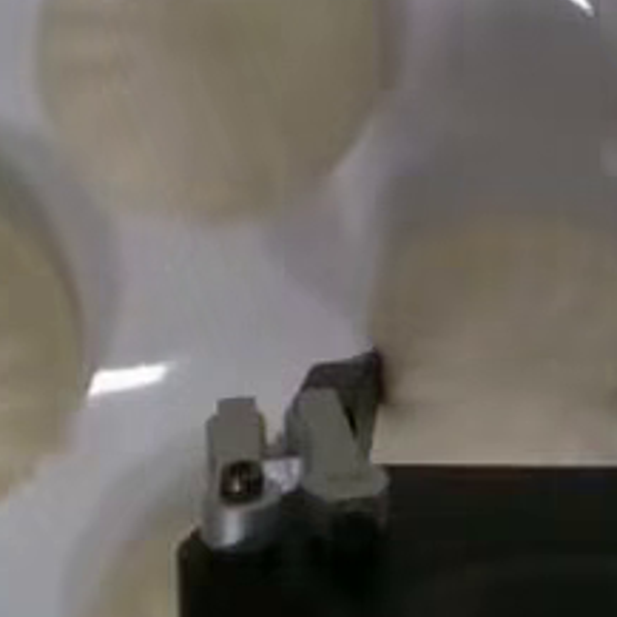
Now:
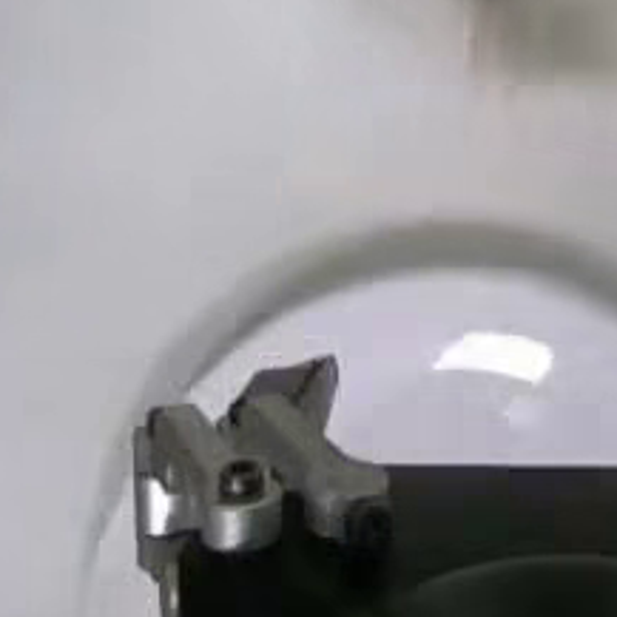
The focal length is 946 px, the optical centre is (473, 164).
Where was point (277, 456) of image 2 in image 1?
on the gripper
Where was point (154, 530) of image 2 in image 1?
moved
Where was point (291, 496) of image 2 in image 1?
on the gripper
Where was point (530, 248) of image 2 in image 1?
out of view
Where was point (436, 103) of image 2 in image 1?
out of view
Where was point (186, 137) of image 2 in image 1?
out of view
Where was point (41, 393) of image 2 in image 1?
out of view
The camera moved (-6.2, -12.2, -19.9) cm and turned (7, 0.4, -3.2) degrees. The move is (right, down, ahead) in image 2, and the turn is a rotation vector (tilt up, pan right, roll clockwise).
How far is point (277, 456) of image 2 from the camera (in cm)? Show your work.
Same point in image 1: it moves with the camera, so can't triangulate
Estimated depth ≈ 16.3 cm
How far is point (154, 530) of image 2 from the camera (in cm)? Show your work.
Same point in image 1: it moved, so can't triangulate
Estimated depth ≈ 16.3 cm
